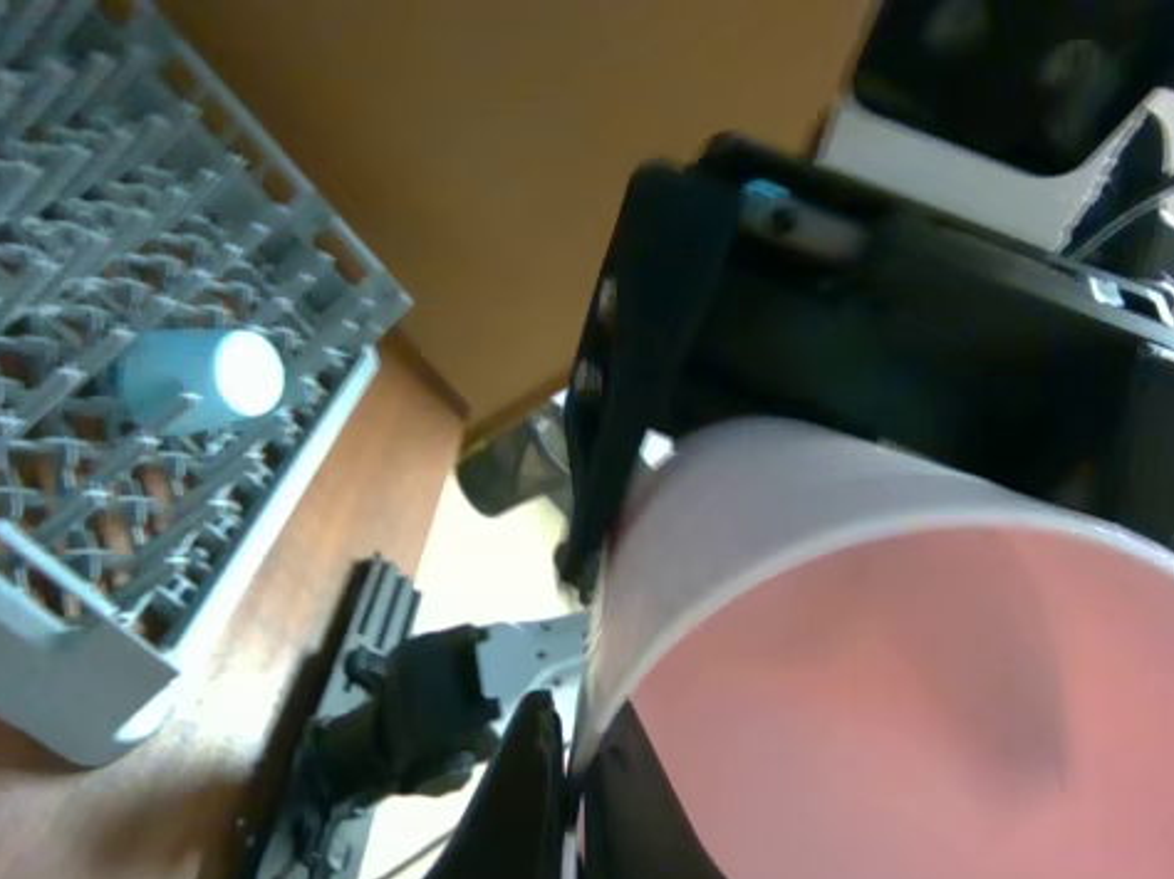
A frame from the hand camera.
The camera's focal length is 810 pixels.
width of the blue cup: 6.9 centimeters
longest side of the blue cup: 11.4 centimeters
